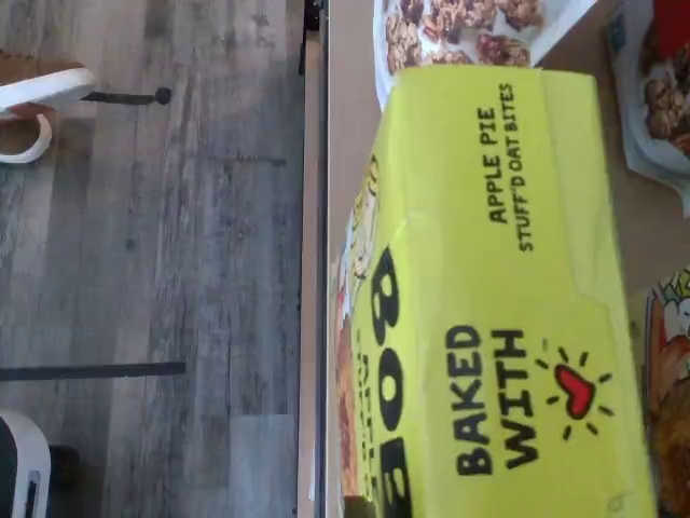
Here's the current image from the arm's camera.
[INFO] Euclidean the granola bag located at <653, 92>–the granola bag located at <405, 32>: 11.9 cm
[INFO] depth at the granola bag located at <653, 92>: 30.1 cm
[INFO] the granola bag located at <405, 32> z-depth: 28.0 cm
